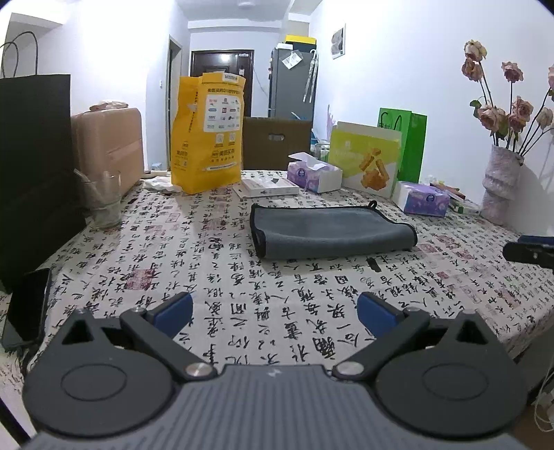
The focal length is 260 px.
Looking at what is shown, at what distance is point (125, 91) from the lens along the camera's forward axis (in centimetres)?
221.8

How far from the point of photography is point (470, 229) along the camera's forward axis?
55.2 centimetres

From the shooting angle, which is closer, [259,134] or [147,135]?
[259,134]

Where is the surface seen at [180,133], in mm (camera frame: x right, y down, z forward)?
(-248, -256, 610)

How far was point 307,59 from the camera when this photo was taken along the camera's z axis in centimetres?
275.9

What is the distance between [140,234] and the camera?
43.9 cm

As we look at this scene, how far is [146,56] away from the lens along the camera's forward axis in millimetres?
2102

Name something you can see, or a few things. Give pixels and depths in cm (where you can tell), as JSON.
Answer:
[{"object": "grey towel", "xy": [329, 230], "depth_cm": 46.6}, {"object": "yellow bag", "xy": [208, 135], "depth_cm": 58.8}, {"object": "yellow-green box", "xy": [367, 163], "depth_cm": 70.8}, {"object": "glass", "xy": [104, 201]}, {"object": "calligraphy-print tablecloth", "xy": [242, 277], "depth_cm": 35.3}]

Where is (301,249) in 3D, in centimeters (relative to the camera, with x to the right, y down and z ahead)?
(3.9, 2.8, 39.1)

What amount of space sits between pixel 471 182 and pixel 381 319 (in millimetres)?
1067

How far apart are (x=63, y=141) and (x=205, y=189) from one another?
15.53 inches

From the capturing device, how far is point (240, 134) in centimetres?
68.5

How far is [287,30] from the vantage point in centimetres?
307.2

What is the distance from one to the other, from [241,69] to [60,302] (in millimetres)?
5018

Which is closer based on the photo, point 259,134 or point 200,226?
point 200,226

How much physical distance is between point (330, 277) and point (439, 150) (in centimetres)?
105.8

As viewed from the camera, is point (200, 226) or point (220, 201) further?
point (220, 201)

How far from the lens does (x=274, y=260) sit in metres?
0.397
